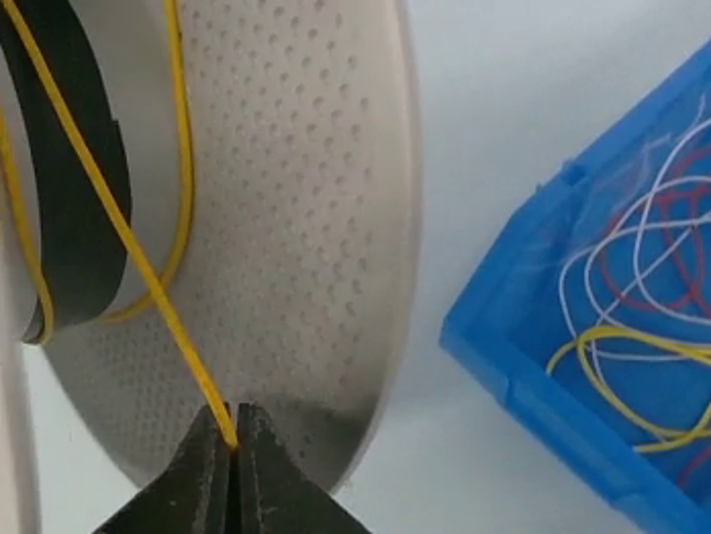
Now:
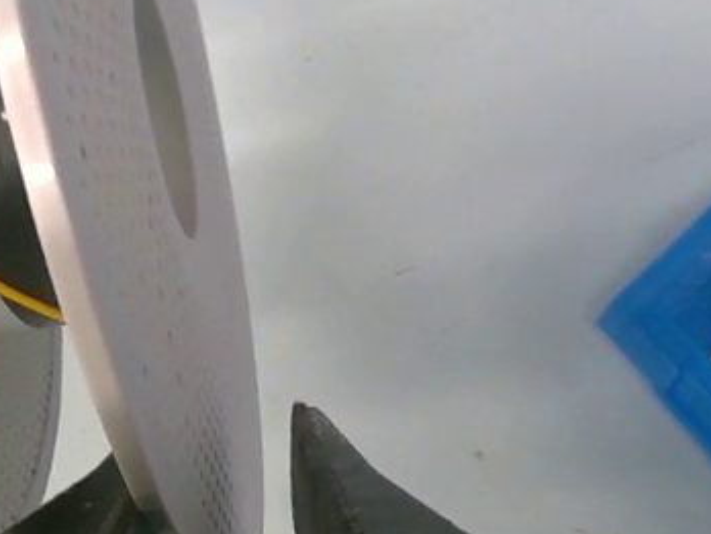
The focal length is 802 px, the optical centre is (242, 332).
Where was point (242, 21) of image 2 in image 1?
hidden
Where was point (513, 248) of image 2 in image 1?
hidden
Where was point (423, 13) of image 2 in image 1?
hidden
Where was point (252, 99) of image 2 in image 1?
hidden
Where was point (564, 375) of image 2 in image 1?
[418, 397]
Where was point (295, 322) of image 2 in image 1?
hidden
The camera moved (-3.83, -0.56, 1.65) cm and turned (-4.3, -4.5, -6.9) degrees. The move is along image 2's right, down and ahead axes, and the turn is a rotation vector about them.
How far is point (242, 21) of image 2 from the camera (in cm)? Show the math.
Same point in image 1: hidden, so can't triangulate
Depth by eye ≈ 50.4 cm
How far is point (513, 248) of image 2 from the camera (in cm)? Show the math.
Same point in image 1: hidden, so can't triangulate
Depth by eye ≈ 42.2 cm
